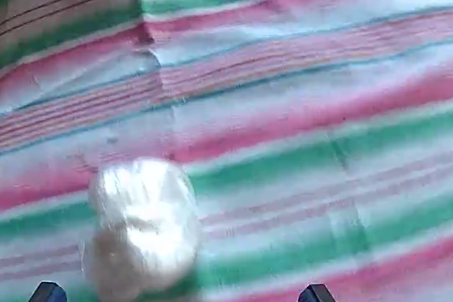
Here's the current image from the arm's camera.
How far is the white wad at (144, 231) from me, looking through this camera? Report lengths in meters. Return JSON. -> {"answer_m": 0.144}
Let me know whether the white wad at (144, 231) exceeds 0.07 m in width. Return JSON. -> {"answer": false}
